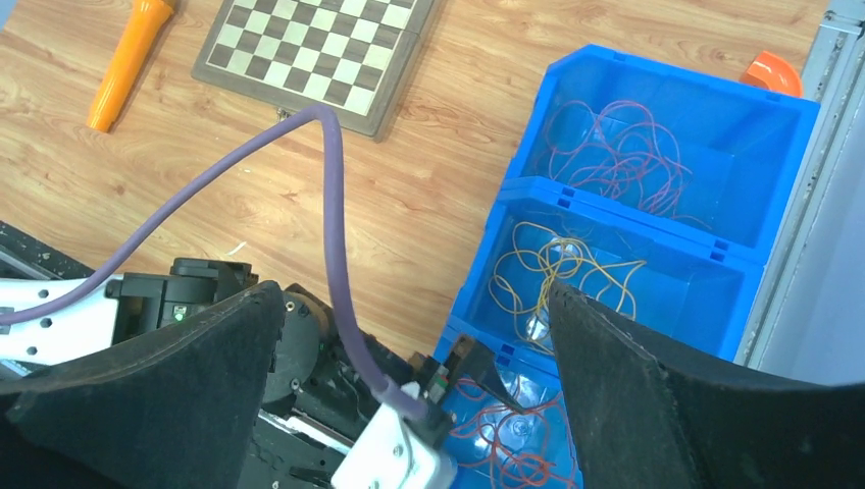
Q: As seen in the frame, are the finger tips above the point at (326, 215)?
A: No.
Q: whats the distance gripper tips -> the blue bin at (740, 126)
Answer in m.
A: 0.441 metres.
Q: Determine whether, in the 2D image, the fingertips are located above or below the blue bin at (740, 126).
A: Below.
